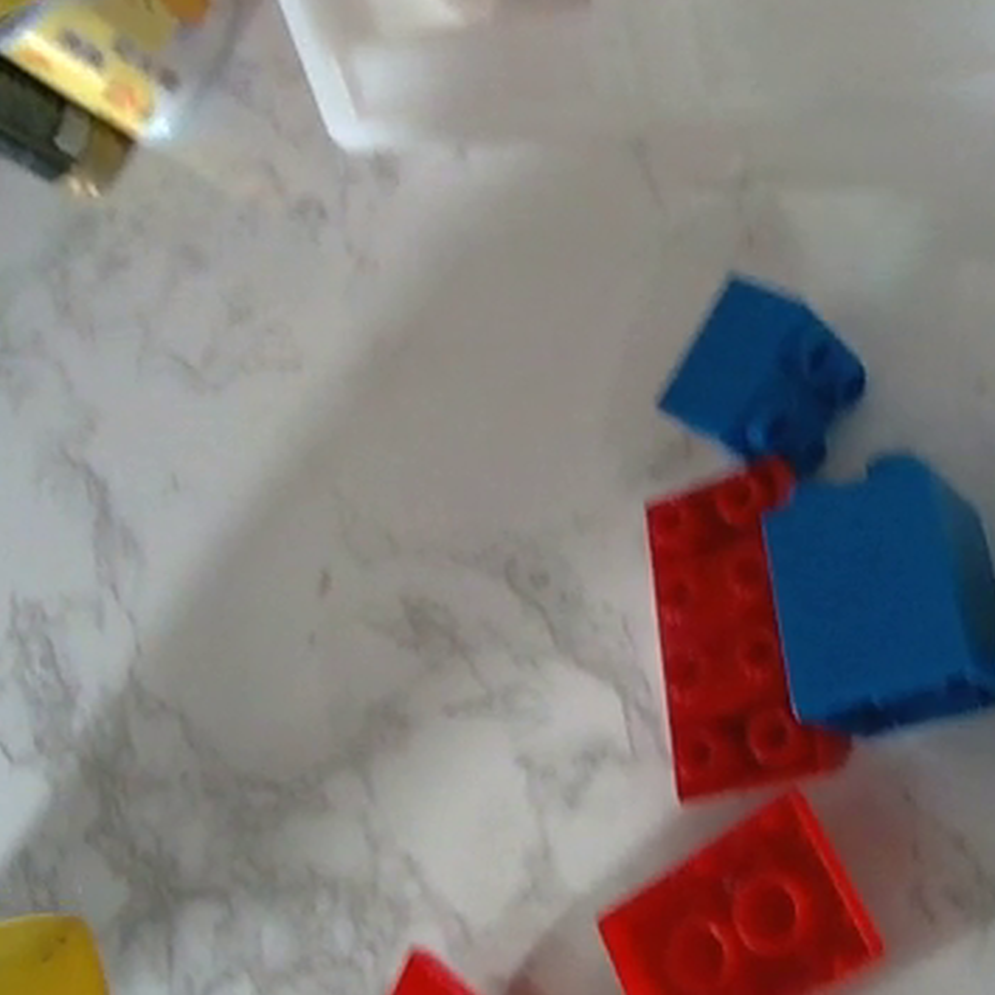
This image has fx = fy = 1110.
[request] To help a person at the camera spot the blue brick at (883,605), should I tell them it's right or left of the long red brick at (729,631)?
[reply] Right.
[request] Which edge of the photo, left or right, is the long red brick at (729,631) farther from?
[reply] Left.
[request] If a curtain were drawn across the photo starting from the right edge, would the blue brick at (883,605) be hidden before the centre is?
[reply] Yes.
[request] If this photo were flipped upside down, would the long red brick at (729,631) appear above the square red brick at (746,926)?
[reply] No.
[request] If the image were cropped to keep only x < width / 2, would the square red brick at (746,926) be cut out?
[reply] Yes.
